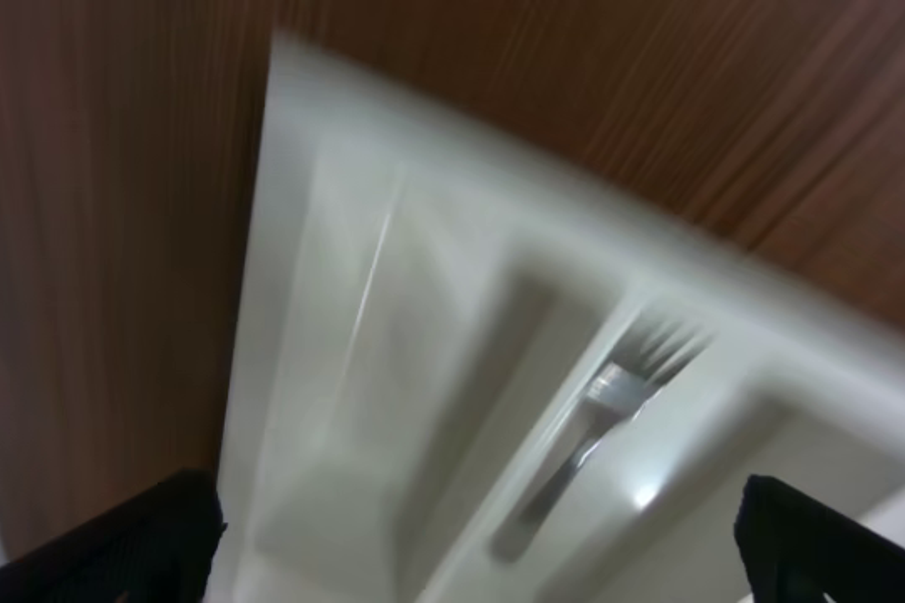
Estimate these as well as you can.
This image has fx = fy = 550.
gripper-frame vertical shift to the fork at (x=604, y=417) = 7.4 centimeters down
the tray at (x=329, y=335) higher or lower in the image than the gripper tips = higher
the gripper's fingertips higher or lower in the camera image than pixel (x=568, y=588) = higher
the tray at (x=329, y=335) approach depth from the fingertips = 15.0 centimeters
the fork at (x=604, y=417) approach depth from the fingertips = 12.2 centimeters
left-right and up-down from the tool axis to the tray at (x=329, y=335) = 6.8 centimeters to the left, 4.9 centimeters down
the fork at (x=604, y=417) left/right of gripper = right
